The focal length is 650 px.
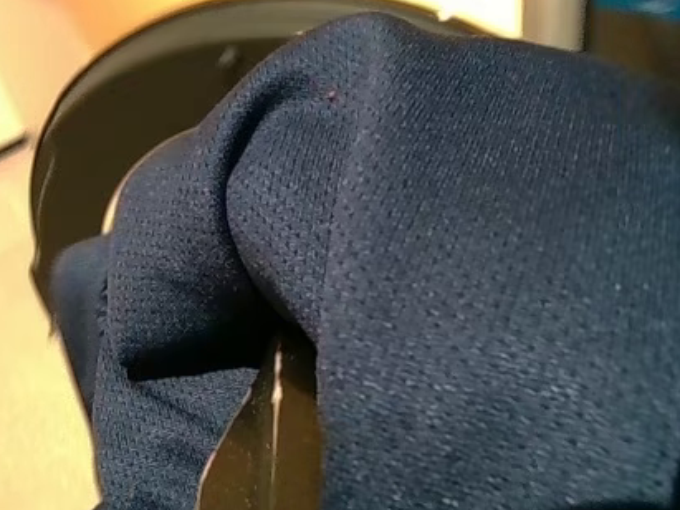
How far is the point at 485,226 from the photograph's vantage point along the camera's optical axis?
7.6 cm

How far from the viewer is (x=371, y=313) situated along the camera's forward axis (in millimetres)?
73

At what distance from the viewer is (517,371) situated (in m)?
0.069

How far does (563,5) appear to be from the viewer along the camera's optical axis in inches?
13.44

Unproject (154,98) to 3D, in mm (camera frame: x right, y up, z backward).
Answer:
(-90, 76, -312)

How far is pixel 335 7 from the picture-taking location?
0.278m

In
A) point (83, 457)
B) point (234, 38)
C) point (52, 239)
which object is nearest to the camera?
point (234, 38)

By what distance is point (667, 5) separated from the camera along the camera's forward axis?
30.9 centimetres

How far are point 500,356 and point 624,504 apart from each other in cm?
1.9

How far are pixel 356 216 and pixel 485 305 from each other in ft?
0.058

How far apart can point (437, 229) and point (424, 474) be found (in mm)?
27

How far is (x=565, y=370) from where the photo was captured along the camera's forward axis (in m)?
0.069

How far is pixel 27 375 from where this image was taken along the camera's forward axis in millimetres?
999

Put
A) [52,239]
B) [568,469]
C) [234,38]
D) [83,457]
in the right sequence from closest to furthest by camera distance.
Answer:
[568,469]
[234,38]
[52,239]
[83,457]

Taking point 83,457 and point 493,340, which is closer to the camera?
point 493,340

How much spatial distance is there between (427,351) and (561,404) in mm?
14

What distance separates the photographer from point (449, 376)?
0.070 metres

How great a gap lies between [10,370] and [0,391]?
0.144ft

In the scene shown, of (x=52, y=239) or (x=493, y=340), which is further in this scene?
(x=52, y=239)

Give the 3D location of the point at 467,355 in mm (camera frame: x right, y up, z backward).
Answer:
(13, -11, -70)

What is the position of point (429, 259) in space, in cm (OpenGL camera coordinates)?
(1.0, 0.0, -7.5)

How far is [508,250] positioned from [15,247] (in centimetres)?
139.9

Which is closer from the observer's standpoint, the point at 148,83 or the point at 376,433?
the point at 376,433
